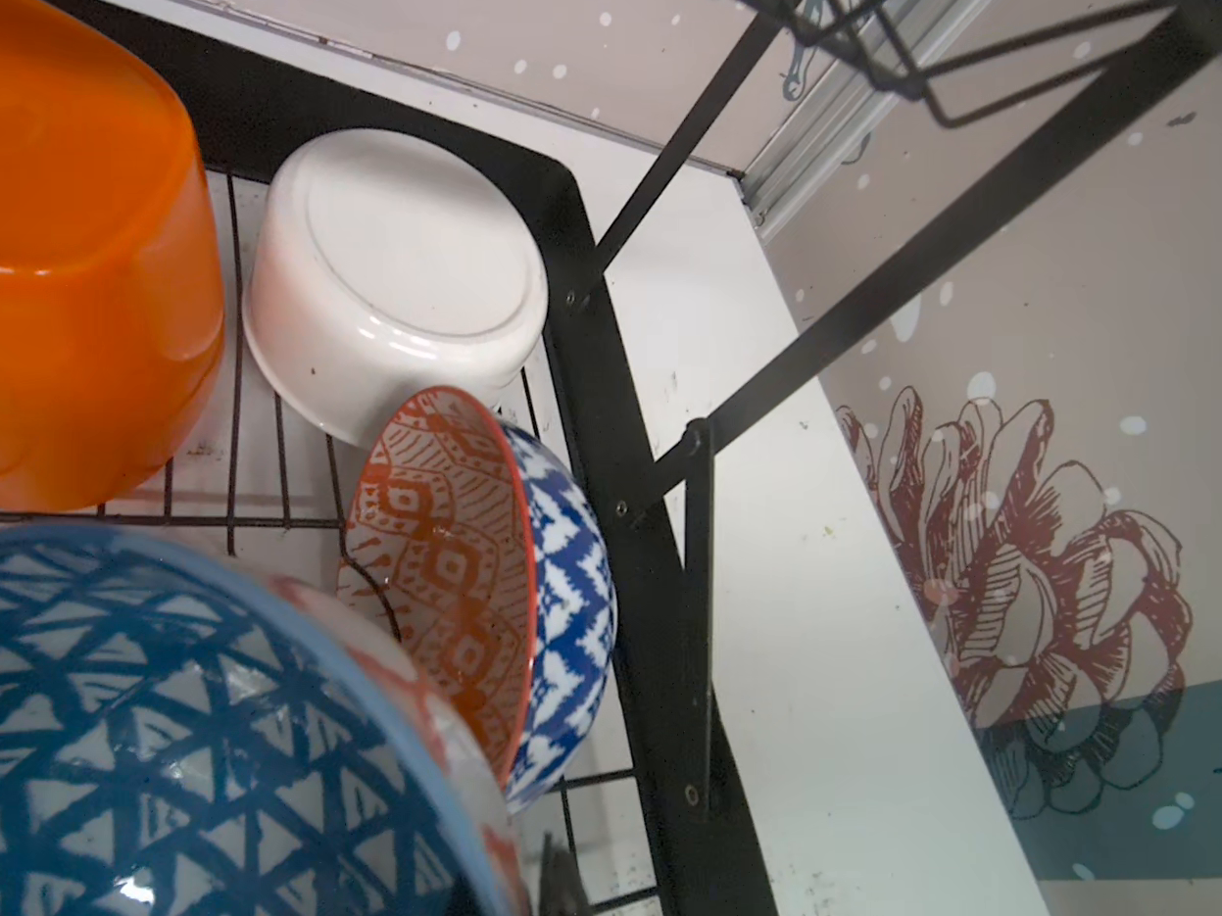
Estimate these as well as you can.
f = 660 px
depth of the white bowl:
215 mm
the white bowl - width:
96 mm
